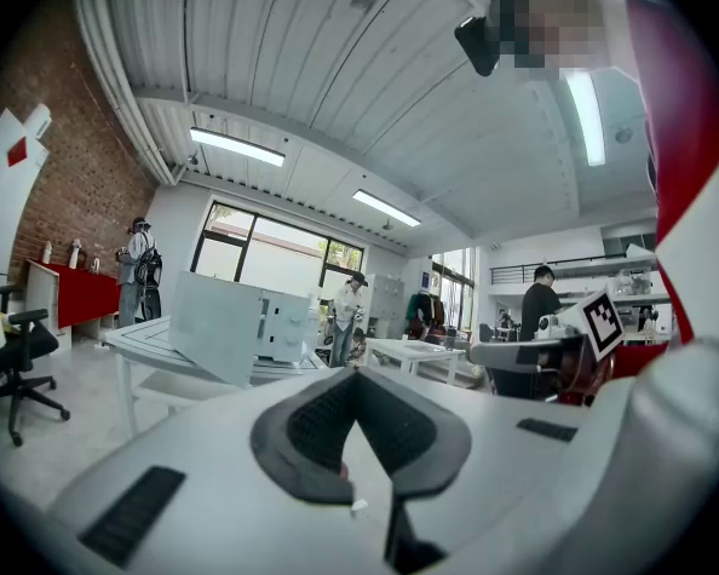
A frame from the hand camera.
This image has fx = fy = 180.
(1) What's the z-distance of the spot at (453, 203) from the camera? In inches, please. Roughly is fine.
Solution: 101
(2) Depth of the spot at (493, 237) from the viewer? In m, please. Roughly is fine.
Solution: 2.92
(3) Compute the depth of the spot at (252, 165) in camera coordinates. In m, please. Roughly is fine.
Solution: 2.24
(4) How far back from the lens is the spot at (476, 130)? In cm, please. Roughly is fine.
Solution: 130
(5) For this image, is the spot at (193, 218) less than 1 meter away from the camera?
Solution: No.
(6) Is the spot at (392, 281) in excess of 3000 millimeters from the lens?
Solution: Yes.
